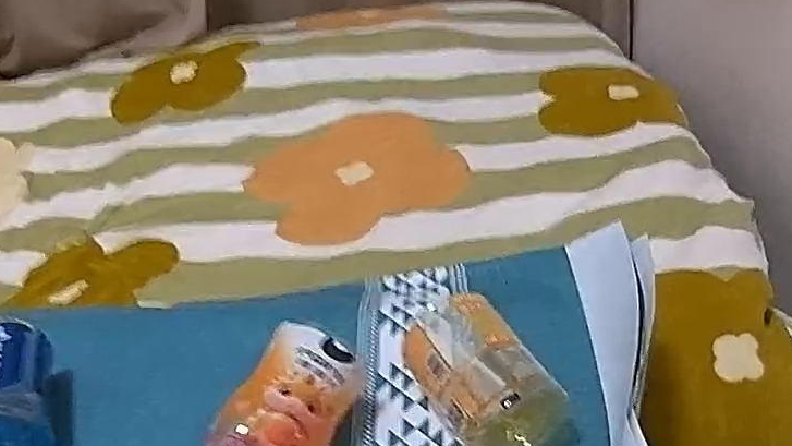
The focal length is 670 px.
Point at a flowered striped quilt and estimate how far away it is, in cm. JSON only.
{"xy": [232, 156], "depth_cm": 90.4}
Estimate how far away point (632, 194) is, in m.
0.727
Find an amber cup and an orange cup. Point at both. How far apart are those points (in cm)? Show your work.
Amber cup: pixel (488, 385), depth ≈ 31.8 cm
Orange cup: pixel (281, 412), depth ≈ 31.3 cm
Difference across the image ≈ 10.0 cm
Depth difference = 31.8 - 31.3 = 0.5 cm
Distance = √(difference across the image² + depth difference²) = √(10.0² + 0.5²) = 10.0 cm
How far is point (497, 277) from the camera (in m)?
0.452
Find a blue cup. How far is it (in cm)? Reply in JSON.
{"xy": [5, 396], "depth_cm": 32.9}
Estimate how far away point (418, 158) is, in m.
0.860
